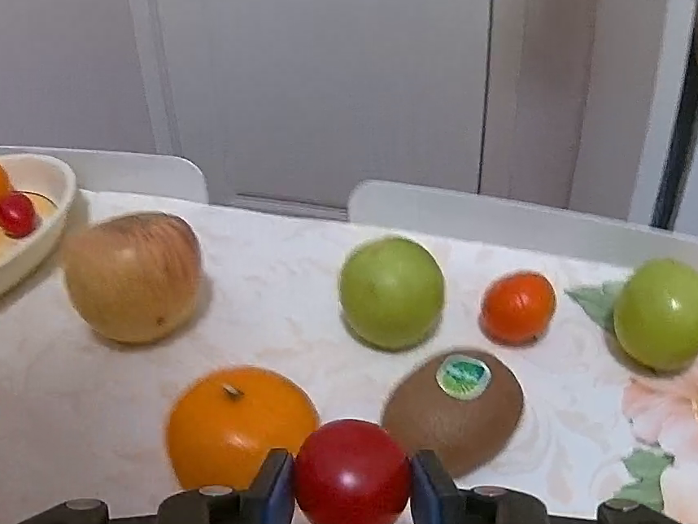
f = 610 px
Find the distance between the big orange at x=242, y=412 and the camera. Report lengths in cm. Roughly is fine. 22 centimeters
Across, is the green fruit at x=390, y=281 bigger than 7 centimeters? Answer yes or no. No
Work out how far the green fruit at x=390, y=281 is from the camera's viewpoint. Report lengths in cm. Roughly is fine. 28 centimeters
